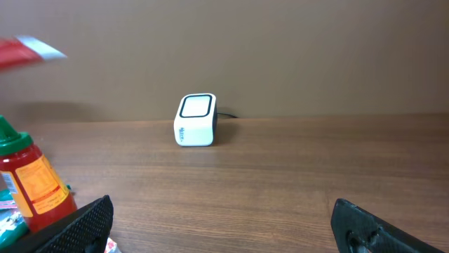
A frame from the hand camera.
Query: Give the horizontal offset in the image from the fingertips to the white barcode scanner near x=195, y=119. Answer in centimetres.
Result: left 6.3
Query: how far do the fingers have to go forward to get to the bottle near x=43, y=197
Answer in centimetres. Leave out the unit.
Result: 16.1
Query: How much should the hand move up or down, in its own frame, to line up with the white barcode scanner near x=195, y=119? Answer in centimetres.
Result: down 12.9
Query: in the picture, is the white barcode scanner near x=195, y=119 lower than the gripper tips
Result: no
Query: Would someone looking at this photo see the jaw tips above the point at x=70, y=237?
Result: yes
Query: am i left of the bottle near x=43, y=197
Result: no
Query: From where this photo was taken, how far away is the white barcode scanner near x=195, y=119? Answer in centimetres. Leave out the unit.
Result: 51.0
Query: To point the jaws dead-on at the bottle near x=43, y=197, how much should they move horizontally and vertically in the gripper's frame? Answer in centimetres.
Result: left 24.1, down 14.1
